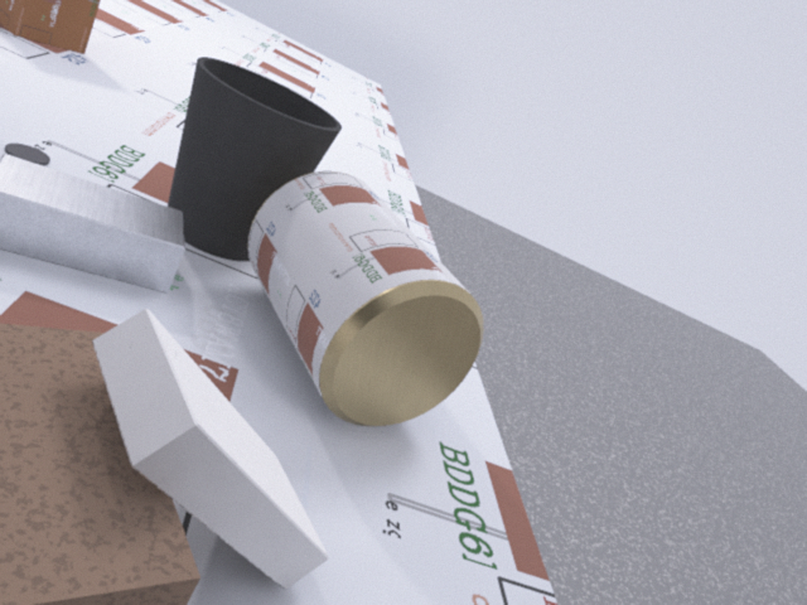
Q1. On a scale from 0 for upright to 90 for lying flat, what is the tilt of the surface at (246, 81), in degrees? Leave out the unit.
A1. 8

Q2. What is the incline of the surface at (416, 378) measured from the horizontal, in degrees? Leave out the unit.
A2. 90

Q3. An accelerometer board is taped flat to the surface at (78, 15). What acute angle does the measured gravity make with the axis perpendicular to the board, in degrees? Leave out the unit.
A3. 90

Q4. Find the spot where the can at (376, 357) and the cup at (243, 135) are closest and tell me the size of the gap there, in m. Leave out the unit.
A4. 0.015

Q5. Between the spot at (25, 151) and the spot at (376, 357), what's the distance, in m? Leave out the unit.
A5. 0.233

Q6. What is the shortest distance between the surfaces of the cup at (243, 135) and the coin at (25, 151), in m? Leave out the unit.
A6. 0.063

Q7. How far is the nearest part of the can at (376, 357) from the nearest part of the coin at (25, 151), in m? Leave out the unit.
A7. 0.123

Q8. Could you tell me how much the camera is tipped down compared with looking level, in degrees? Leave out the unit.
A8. 21

